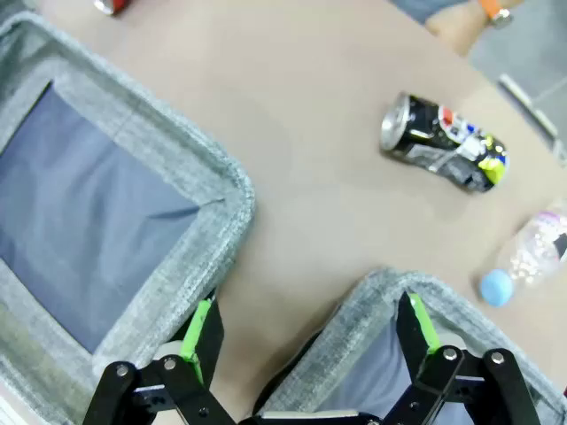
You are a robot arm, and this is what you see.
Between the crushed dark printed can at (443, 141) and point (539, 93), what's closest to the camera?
the crushed dark printed can at (443, 141)
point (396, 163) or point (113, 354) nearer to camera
point (113, 354)
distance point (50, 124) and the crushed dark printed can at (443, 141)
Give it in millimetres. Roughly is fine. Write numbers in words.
three hundred forty-two millimetres
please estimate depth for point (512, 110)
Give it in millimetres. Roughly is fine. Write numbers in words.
two hundred ninety-four millimetres
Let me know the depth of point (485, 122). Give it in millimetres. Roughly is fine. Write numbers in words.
two hundred eighty-six millimetres
